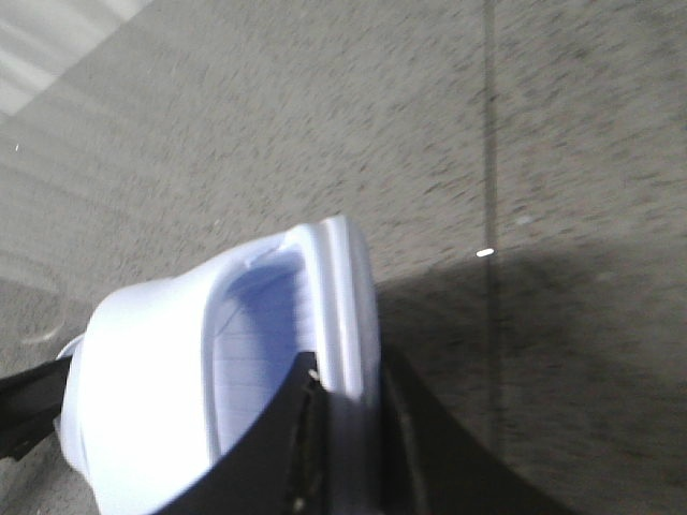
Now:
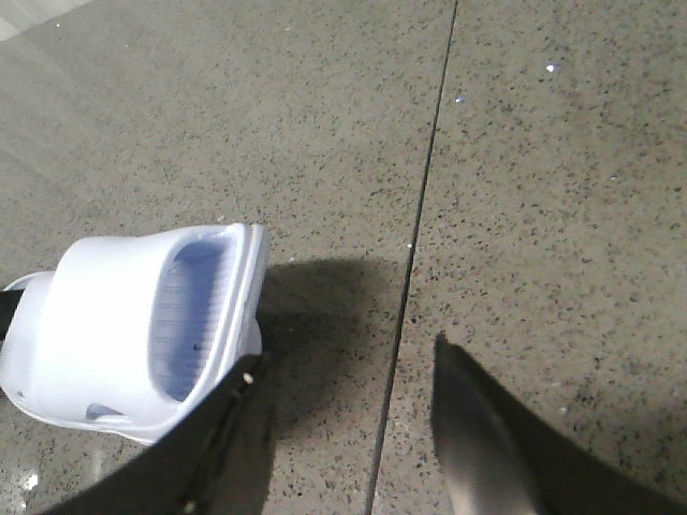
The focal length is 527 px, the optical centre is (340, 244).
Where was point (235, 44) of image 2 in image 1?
[252, 44]
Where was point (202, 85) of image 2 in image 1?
[224, 97]
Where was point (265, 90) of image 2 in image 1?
[289, 89]
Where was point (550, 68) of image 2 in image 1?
out of view
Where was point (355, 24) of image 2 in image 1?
out of view
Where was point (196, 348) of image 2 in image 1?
hidden
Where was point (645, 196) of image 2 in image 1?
out of view
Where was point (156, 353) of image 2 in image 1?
hidden
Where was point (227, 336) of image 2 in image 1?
hidden
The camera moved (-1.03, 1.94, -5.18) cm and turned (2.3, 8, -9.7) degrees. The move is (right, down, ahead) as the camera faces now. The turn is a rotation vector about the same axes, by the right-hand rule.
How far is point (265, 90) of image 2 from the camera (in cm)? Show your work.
In image 1: (289, 89)
Lens distortion: small
Without the rotation = (289, 89) rotated by (-2.3, -8, 9.7) degrees = (240, 96)
Shift in x = 240 − 265 = -25 px
Pixels from centre = 240 − 340 = -100 px
Depth = (focal length × move right − pixels from centre × move ahead) ÷ shift = (527 × (-1.03) − (-100) × (-5.18)) ÷ (-25) = (-542.81 − 518) ÷ (-25) = -1060.81 ÷ (-25) = 42.4 cm
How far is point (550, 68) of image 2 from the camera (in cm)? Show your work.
In image 1: out of view, so can't triangulate
Depth ≈ 30.1 cm
